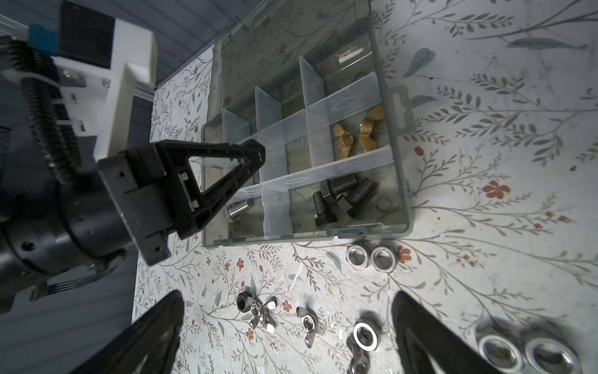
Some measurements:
Along the tool axis, the silver bolt at (239,209) sits beyond the tool tip by 8.7 inches.
For the fingers to line up with the silver bolt at (239,209), the hand should shift 2.9 inches left.
